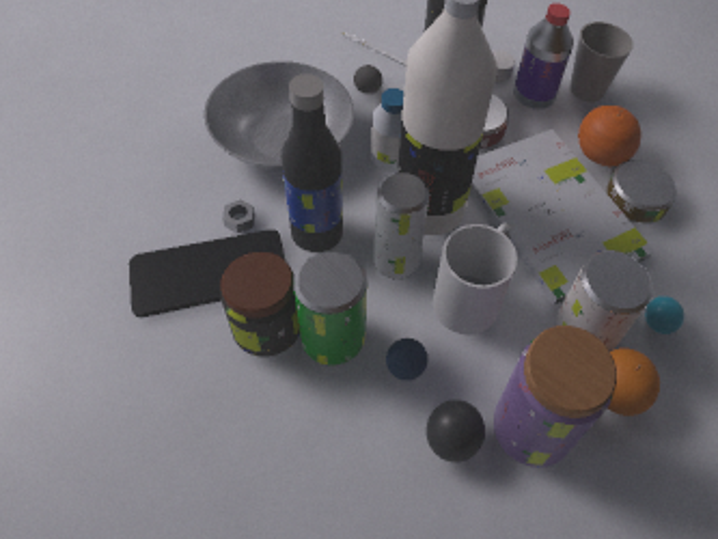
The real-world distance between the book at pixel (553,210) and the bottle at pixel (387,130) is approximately 23cm.
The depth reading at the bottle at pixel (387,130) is 77cm.
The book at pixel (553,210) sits 79cm from the camera.
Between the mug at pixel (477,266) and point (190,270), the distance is 31cm.
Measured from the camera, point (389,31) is 98cm away.
